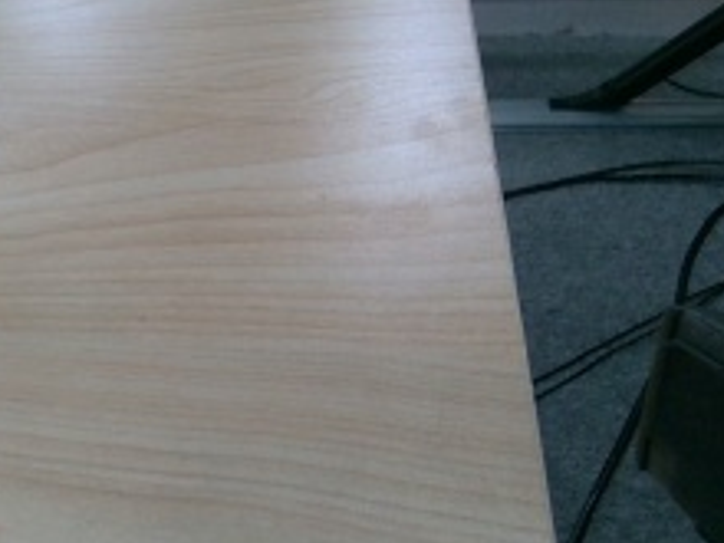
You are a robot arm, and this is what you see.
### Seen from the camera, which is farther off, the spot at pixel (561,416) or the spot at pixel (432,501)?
the spot at pixel (561,416)

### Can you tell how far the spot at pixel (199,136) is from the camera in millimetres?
211 mm

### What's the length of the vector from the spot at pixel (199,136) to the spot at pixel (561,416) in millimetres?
757 mm

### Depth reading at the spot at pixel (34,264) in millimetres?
170 mm

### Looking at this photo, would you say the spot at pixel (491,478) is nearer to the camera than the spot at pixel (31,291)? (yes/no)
yes

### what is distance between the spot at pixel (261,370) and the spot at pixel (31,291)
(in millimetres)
63 mm

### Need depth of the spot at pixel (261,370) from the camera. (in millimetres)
149 mm

